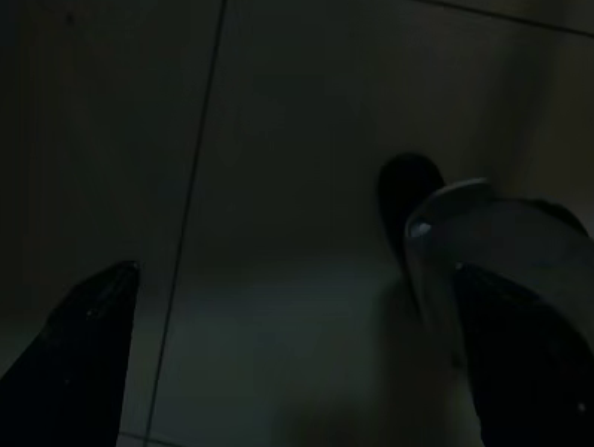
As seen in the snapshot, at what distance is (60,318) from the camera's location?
86 millimetres

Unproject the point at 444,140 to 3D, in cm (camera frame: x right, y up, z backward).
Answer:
(15.0, 8.4, -61.8)

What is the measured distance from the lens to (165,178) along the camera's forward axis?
633mm

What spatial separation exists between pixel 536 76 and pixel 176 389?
20.95 inches

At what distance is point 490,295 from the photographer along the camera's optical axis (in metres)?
0.10

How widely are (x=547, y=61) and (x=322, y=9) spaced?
0.23 m

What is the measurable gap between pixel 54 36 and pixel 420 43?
1.199 ft

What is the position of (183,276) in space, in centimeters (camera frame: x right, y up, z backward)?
(-12.8, -6.0, -66.8)

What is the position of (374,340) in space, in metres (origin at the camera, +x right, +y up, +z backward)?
(0.088, -0.133, -0.689)

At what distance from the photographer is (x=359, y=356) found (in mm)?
699

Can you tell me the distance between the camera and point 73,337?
81 mm

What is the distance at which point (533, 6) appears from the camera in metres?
0.57

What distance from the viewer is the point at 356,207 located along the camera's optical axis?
638 millimetres

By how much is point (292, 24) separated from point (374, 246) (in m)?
0.25

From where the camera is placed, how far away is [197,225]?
2.133 feet

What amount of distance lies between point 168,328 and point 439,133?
14.70 inches

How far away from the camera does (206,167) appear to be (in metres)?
0.63
